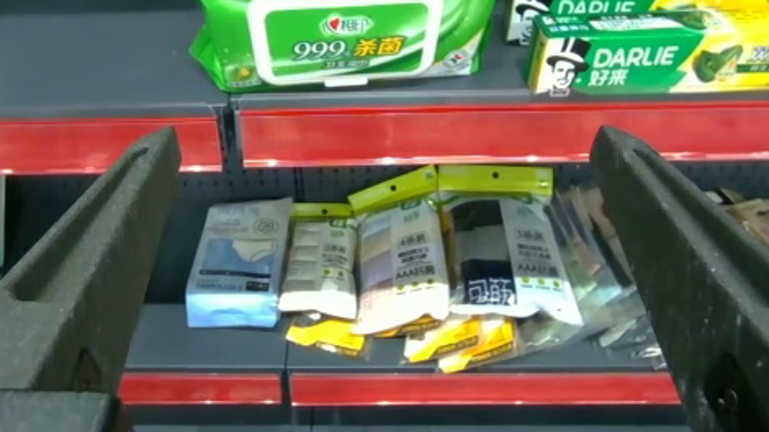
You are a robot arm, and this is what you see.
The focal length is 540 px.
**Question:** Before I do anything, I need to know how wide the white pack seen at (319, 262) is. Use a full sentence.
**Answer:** The true width of the white pack seen at (319, 262) is 9 centimeters.

